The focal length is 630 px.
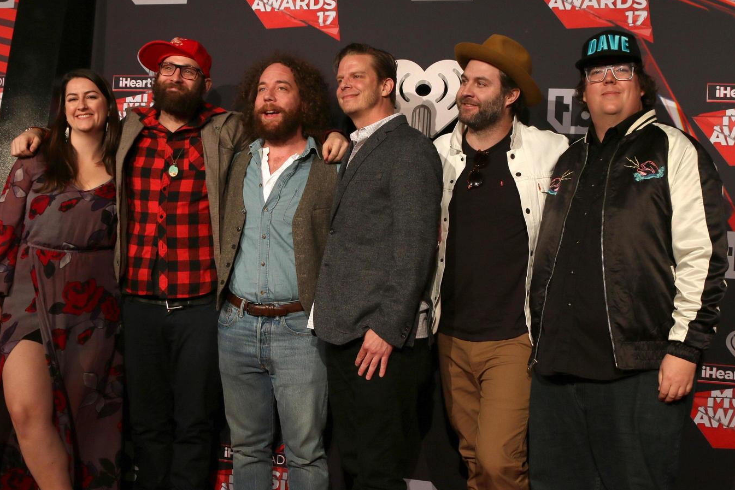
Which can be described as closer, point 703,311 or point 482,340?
point 703,311

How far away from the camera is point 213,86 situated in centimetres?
354

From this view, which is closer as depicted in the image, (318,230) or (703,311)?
(703,311)

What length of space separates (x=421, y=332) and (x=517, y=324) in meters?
0.43

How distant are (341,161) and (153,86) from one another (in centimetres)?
108

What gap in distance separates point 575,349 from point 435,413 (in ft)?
3.70

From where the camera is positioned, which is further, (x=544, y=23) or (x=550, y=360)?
(x=544, y=23)

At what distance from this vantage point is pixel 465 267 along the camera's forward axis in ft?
8.65

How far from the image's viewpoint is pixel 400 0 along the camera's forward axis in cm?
334

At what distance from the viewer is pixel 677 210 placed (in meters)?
2.20

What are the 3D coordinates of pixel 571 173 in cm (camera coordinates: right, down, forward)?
(80, -28, 250)

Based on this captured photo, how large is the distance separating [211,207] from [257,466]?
1178 mm

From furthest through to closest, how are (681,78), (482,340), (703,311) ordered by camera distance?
(681,78) → (482,340) → (703,311)

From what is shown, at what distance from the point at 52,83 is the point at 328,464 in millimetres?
2533

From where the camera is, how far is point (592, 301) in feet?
7.59

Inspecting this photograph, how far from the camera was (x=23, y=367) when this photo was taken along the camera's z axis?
8.89 ft

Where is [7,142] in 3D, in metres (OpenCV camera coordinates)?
(-1.96, -0.56, 3.40)

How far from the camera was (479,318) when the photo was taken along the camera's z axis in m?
2.63

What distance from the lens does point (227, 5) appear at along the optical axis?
3533mm

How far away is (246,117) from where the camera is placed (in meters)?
3.04

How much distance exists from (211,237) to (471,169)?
121cm

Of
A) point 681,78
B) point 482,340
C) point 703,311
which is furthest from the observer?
point 681,78

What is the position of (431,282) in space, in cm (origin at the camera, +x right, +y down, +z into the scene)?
(28, 16, 271)
